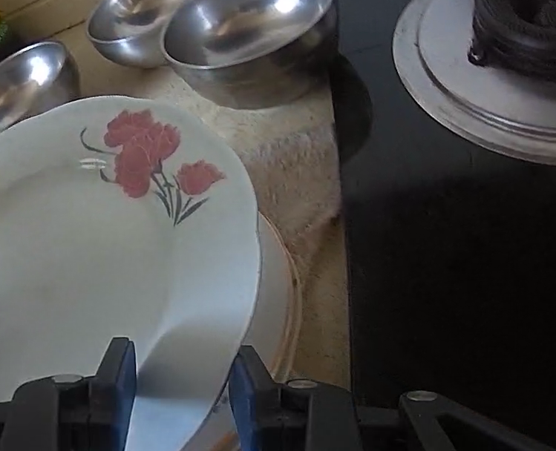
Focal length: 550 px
> Give me the depth of point [116, 18]. A rough figure will do.
It's 16 inches away.
> is the black hob at [543, 276] closer than 4 inches to the camera
No
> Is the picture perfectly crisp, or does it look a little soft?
A little soft
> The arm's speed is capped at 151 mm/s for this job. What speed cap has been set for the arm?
151 mm/s
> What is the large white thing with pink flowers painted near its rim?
A plate
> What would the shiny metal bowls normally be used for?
They are normally used for holding, mixing or serving food.
